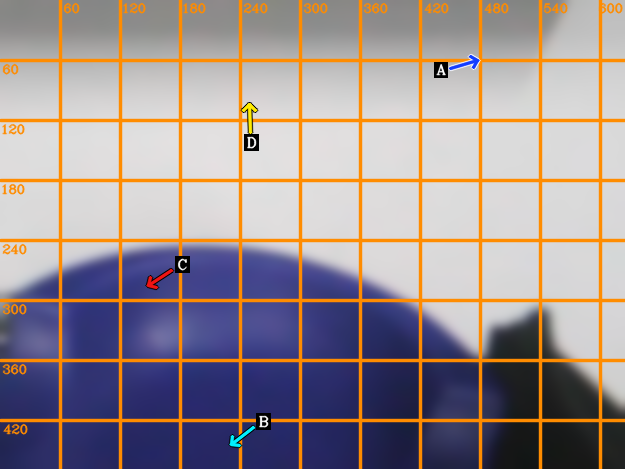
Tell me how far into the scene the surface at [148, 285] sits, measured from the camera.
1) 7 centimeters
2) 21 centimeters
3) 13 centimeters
3)
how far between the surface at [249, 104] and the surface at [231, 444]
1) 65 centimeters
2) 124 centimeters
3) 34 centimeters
3)
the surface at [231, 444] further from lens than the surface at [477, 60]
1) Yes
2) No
2)
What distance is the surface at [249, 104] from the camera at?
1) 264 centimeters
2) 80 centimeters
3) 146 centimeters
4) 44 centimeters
4)
